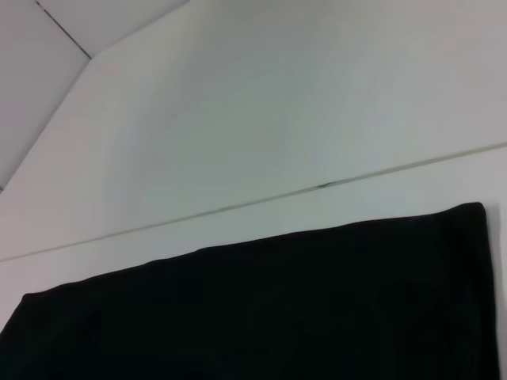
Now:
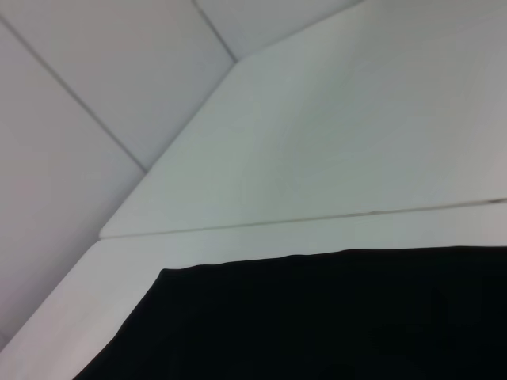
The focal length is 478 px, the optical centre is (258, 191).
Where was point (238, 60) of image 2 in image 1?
[92, 57]
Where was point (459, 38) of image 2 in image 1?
[291, 27]
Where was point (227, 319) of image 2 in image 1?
[91, 338]
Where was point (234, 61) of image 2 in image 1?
[89, 58]
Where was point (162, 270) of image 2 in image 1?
[24, 295]
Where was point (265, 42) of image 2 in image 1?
[118, 36]
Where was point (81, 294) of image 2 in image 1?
out of view
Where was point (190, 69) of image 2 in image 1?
[38, 71]
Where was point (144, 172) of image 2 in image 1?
[1, 189]
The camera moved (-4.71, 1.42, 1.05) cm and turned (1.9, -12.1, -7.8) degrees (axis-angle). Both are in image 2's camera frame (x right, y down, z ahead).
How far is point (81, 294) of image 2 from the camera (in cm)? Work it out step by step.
Same point in image 1: out of view, so can't triangulate
Depth ≈ 72.2 cm
